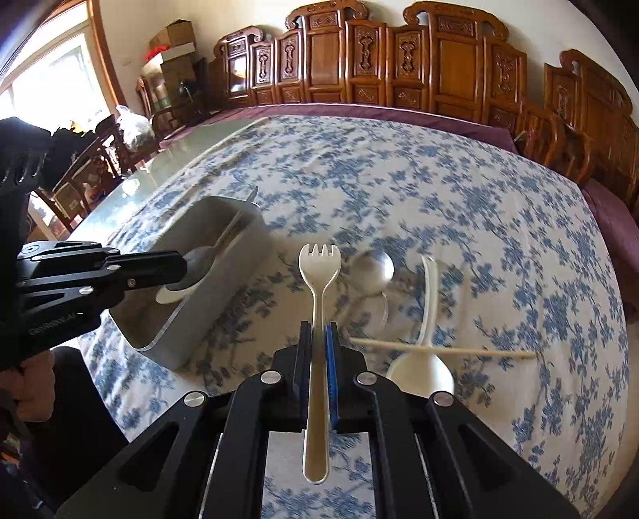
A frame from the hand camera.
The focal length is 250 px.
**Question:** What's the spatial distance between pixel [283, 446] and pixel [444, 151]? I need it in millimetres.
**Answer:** 551 mm

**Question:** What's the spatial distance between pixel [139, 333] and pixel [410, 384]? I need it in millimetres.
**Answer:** 307 mm

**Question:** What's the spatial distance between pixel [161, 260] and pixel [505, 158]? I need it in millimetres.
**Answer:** 640 mm

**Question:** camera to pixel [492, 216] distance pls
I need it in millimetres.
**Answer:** 289 mm

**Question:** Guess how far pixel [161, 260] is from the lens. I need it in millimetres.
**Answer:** 125 mm

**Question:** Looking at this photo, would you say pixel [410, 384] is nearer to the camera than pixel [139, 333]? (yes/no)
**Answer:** yes

